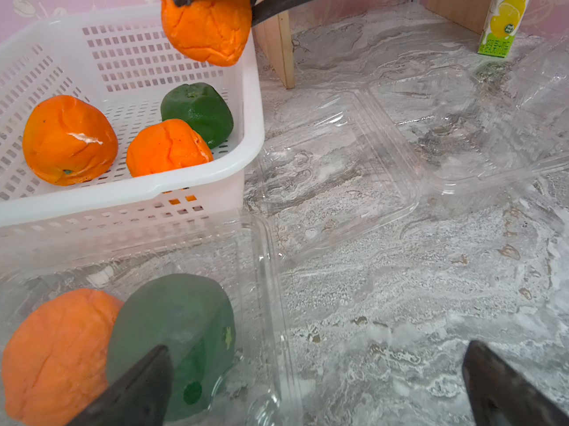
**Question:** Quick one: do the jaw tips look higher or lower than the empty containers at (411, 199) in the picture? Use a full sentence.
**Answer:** The jaw tips are lower in the picture.

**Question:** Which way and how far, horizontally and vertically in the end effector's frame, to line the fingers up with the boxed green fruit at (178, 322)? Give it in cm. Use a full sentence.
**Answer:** Aligning the claw with the boxed green fruit at (178, 322) in the gripper's frame takes 7 cm left and 4 cm down.

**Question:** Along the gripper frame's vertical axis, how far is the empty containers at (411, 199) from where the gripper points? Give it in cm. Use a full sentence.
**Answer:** In the gripper's own frame, the vertical correction needed to align with the empty containers at (411, 199) is 5 cm down.

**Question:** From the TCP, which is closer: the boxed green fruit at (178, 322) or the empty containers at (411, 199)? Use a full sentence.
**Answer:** Of the two candidates, the boxed green fruit and the empty containers, the one nearest the TCP is the boxed green fruit.

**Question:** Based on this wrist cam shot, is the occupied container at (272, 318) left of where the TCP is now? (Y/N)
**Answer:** Y

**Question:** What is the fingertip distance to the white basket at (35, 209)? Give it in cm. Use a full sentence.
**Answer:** The gap from the gripper tips to the white basket is around 16 cm.

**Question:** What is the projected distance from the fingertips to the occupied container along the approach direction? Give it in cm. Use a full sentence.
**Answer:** Along the gripper's pointing direction, the occupied container lies ahead of the fingertips by 9 cm.

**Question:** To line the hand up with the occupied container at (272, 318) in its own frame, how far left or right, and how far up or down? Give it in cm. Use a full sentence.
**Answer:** Aligning the claw with the occupied container at (272, 318) in the gripper's own frame takes 3 cm left and 9 cm down.

